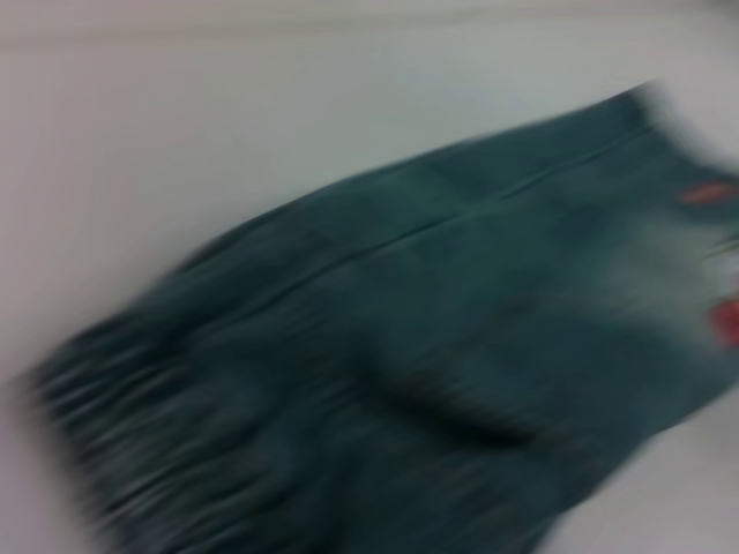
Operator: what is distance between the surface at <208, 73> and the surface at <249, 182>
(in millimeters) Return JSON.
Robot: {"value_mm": 80}
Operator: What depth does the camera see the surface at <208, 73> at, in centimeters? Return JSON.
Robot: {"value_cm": 36.7}
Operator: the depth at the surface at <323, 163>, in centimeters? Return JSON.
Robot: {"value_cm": 35.3}
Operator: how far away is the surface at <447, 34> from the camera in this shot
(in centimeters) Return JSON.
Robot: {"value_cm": 47.6}
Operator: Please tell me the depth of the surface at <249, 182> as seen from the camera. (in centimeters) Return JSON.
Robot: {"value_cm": 32.6}
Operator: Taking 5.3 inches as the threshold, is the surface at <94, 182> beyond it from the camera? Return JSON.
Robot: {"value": true}
